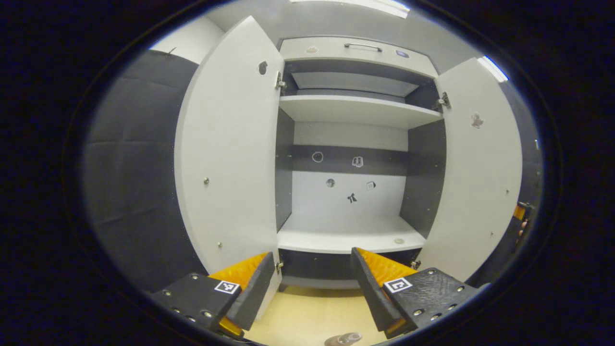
The cabinet seen at (353, 143) sits 23.5 inches from the camera.
The picture puts the surface at (223, 97) at a depth of 6.3 inches.
The distance between the camera and the surface at (220, 172) comes out to 7.2 inches.
